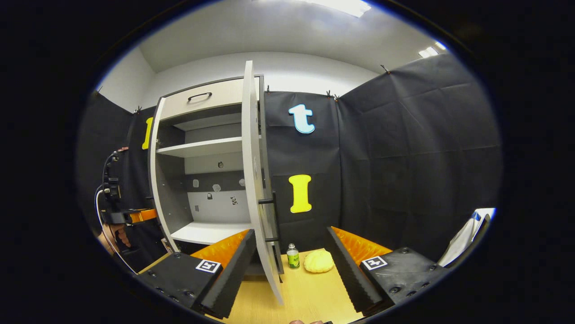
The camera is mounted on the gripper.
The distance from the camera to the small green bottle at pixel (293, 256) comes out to 24.2 inches.
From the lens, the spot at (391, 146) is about 28.2 inches away.
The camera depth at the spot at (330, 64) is 49.5 inches.
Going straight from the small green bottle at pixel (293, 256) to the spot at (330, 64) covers 81.3 inches.
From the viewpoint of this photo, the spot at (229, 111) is 20.9 inches away.
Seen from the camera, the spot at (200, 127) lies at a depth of 26.0 inches.
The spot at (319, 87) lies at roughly 45.5 inches from the camera.
